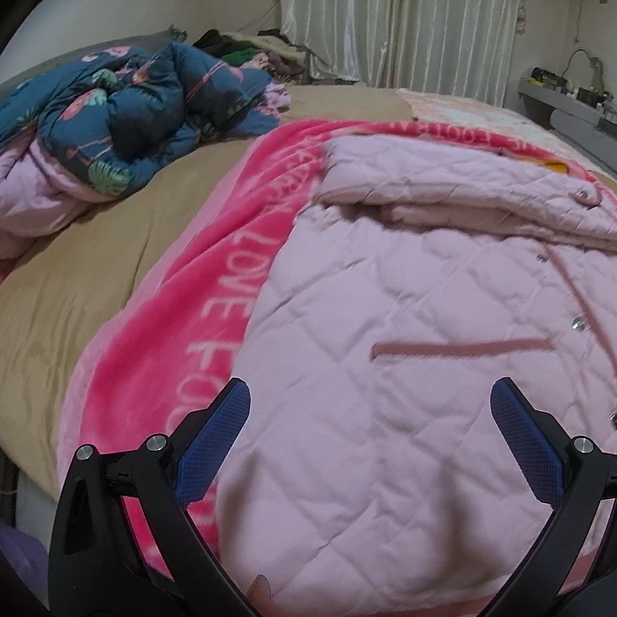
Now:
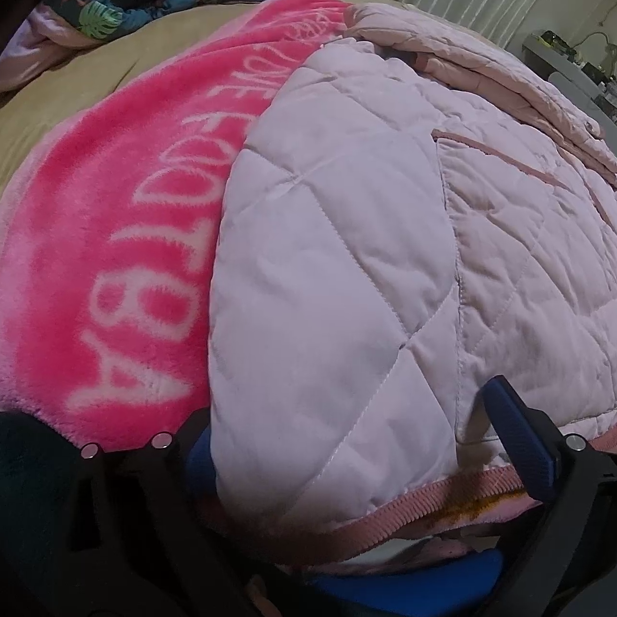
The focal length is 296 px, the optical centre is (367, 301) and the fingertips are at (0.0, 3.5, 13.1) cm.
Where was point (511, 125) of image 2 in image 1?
[485, 261]
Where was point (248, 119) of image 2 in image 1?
[232, 350]
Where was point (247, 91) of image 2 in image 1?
[232, 306]
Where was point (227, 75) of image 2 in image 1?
[215, 284]
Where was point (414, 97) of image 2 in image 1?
[366, 289]
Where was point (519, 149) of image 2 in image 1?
[480, 310]
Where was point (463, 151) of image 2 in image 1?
[397, 368]
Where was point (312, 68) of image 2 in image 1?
[273, 288]
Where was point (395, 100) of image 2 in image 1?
[341, 314]
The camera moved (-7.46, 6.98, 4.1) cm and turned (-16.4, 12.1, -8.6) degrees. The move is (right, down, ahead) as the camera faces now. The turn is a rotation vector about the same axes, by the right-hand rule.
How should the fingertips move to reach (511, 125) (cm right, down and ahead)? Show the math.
Same point in image 1: (485, 261)
Lens distortion: too large to triangulate
Depth ≈ 22.4 cm
Right of the camera ≈ 13.9 cm
Down from the camera ≈ -17.1 cm
Offset = (right, down, depth) - fingertips = (13.9, -17.1, 22.4) - (0.0, 3.5, 13.1) = (13.9, -20.6, 9.3) cm
Between the fingers? no
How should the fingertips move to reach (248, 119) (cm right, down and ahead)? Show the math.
Same point in image 1: (232, 350)
Lens distortion: too large to triangulate
Depth ≈ 14.2 cm
Right of the camera ≈ -7.1 cm
Down from the camera ≈ -10.9 cm
Offset = (right, down, depth) - fingertips = (-7.1, -10.9, 14.2) - (0.0, 3.5, 13.1) = (-7.1, -14.4, 1.1) cm
Between the fingers? no
